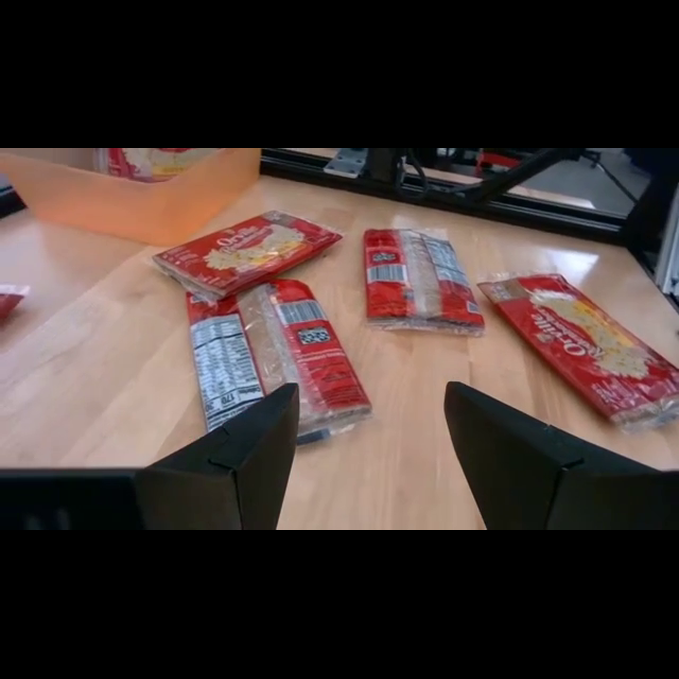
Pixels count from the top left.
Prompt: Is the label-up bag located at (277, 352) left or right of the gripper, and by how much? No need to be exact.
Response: Left 0.06 m

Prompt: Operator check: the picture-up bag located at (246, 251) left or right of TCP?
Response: Left

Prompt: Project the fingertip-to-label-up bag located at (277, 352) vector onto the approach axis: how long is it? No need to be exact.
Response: 0.14 m

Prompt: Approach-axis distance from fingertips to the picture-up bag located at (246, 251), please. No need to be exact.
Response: 0.25 m

